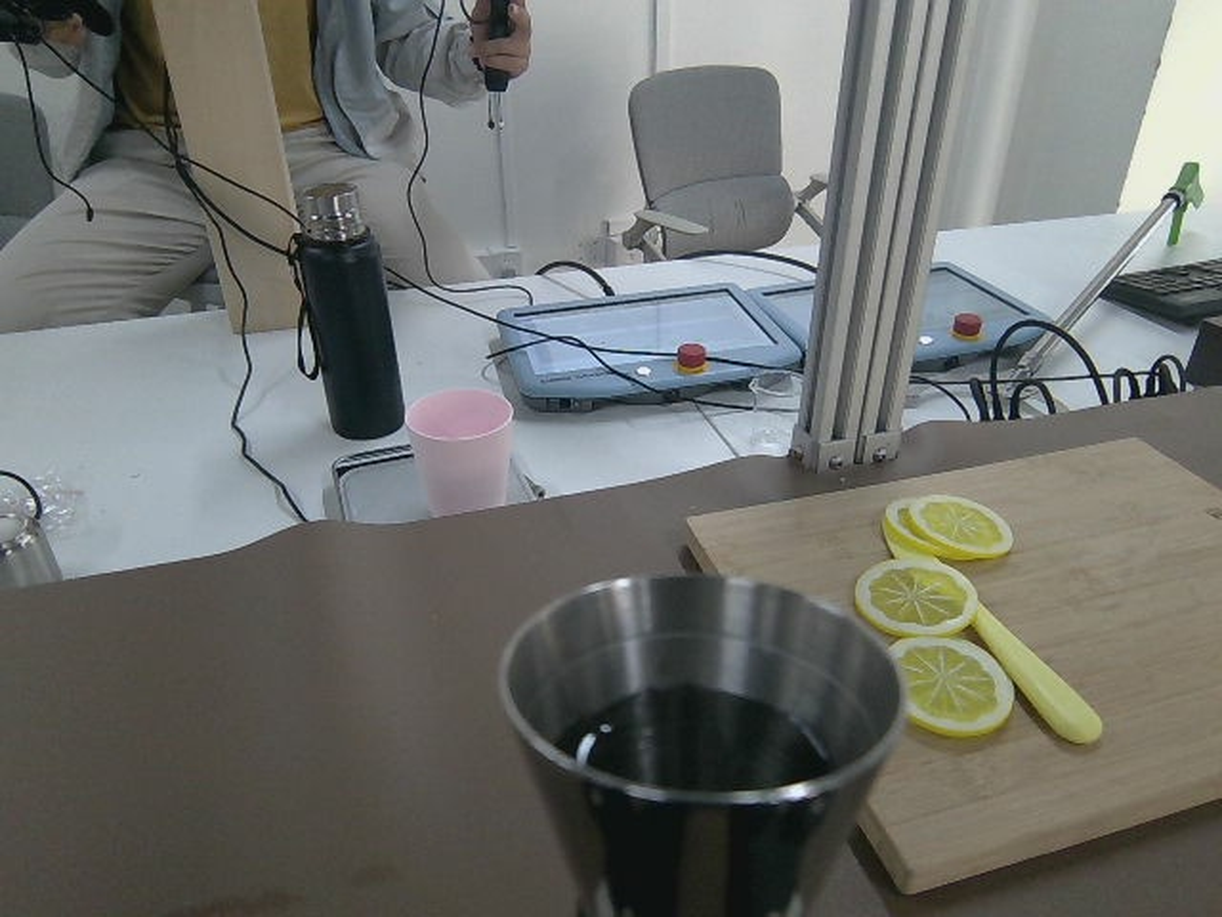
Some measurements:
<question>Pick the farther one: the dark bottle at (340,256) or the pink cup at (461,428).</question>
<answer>The dark bottle</answer>
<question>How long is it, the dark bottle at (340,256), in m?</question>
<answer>0.232 m</answer>
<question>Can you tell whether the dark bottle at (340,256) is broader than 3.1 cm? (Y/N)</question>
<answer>Y</answer>
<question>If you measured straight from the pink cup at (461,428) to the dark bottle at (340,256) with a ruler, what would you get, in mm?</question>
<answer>229 mm</answer>
